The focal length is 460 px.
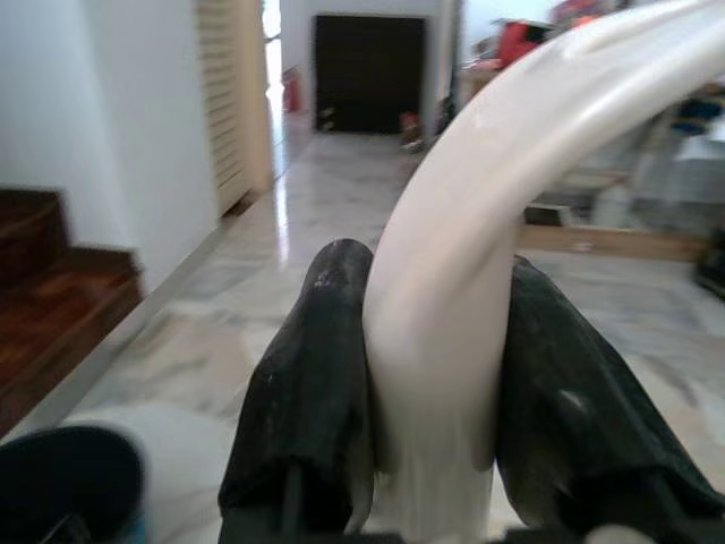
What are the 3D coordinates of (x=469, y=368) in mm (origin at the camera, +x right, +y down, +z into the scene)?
(14, 14, 60)

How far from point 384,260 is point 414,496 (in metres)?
0.039

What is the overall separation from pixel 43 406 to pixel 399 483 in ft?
3.526

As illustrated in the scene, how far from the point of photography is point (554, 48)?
0.067 m

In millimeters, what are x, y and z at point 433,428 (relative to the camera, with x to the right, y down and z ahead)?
(10, 23, 64)

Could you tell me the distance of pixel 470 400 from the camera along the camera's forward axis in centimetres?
6.3

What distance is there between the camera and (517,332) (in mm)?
63

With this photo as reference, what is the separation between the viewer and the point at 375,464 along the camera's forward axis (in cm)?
6.8

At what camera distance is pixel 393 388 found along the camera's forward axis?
2.43 inches

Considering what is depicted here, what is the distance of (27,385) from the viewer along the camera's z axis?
861 mm

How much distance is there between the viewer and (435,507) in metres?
0.073

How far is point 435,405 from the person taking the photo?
0.203 feet

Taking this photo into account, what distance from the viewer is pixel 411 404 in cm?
6.2

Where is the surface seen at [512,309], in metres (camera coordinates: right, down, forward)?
(0.022, 0.007, 0.066)
